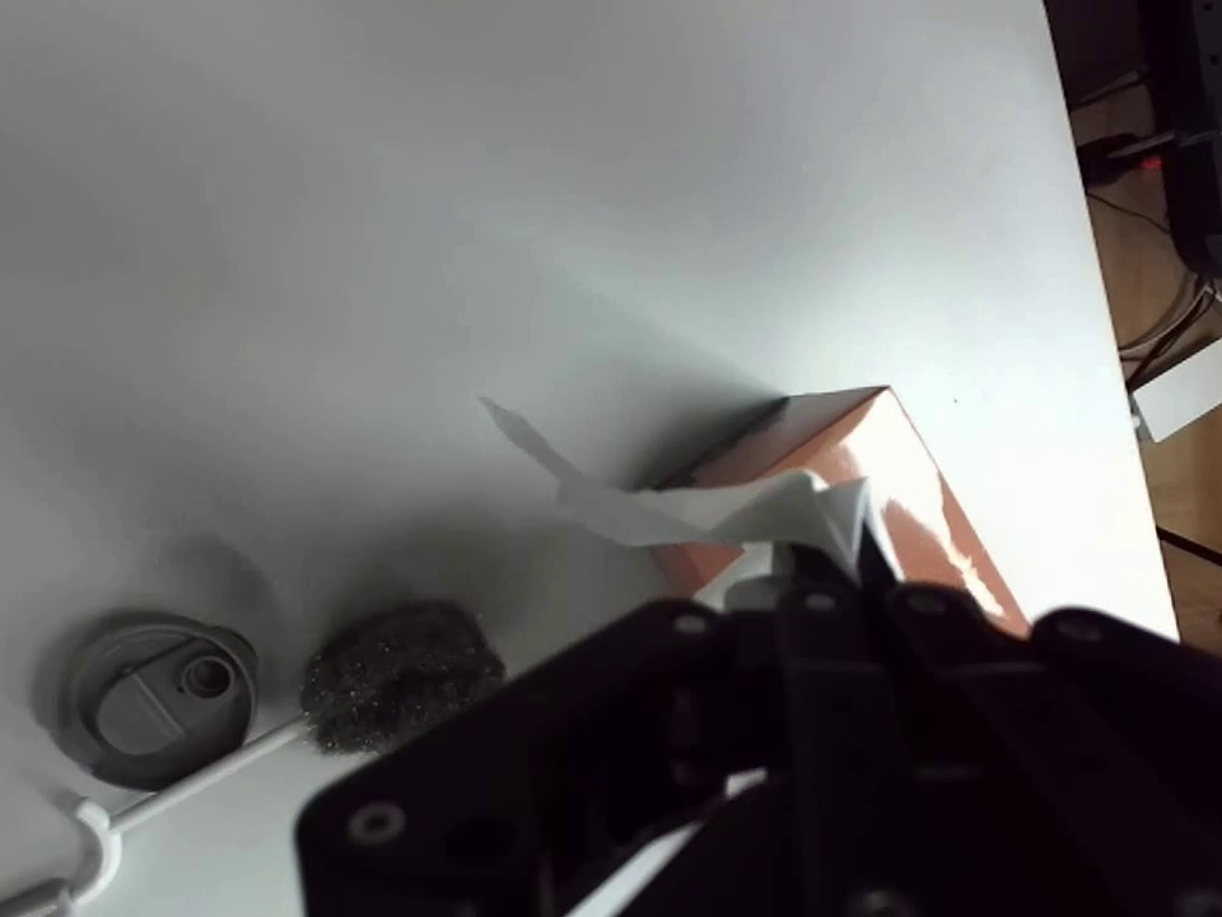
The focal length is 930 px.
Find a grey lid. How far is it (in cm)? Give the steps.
Location: (159, 689)
Opposite edges: (133, 788), (180, 617)
Size in pixels = √((180 - 133)² + (788 - 617)²) = 177 px
Actual size ≈ 8.6 cm
Distance = focal length × actual size / size in pixels = 930 × 8.6 / 177 = 45.2 cm
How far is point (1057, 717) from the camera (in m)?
0.10
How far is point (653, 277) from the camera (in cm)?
50.9
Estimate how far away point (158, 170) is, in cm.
45.5
